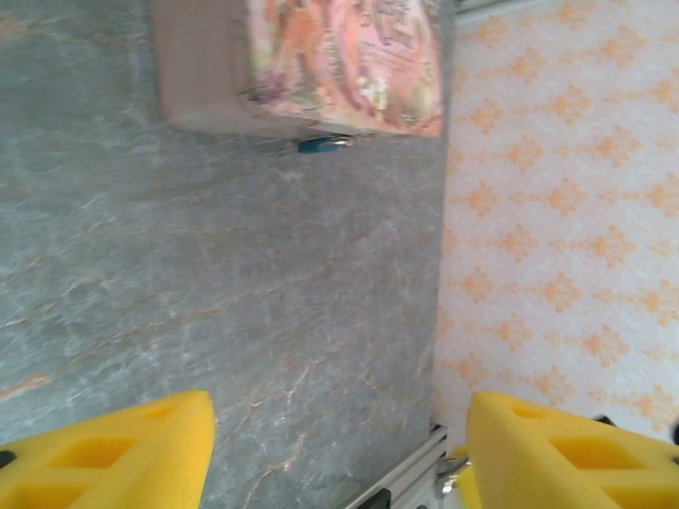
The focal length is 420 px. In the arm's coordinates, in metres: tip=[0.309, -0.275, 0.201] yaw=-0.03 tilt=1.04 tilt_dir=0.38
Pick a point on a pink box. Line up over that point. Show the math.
Pink box: at (340, 64)
Where the gripper would land: (10, 313)
Error right in the picture: about 0.153 m
Error up in the picture: about 0.138 m
Picture right, in the arm's axes = (cos(yaw), sin(yaw)) = (cos(-0.03), sin(-0.03)) = (1.000, -0.030)
Picture up, in the arm's axes = (-sin(yaw), cos(yaw)) = (0.030, 1.000)
Move = error right * picture right + error up * picture up = 0.153 * (1.000, -0.030) + 0.138 * (0.030, 1.000) = (0.157, 0.133) m
New position = tip + move = (0.309, -0.275) + (0.157, 0.133) = (0.466, -0.142) m
Length of the move = sqrt(0.157^2 + 0.133^2) = 0.206 m
Lined up already (within 0.02 m)? 0.206 >= 0.02, so no
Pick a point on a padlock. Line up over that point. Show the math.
Padlock: at (323, 143)
Where the gripper would land: (10, 313)
Error right in the picture: about 0.196 m
Error up in the picture: about 0.099 m
Picture right, in the arm's axes = (cos(yaw), sin(yaw)) = (cos(-0.03), sin(-0.03)) = (1.000, -0.030)
Picture up, in the arm's axes = (-sin(yaw), cos(yaw)) = (0.030, 1.000)
Move = error right * picture right + error up * picture up = 0.196 * (1.000, -0.030) + 0.099 * (0.030, 1.000) = (0.199, 0.093) m
New position = tip + move = (0.309, -0.275) + (0.199, 0.093) = (0.508, -0.182) m
Length of the move = sqrt(0.199^2 + 0.093^2) = 0.220 m
Lined up already (within 0.02 m)? 0.220 >= 0.02, so no
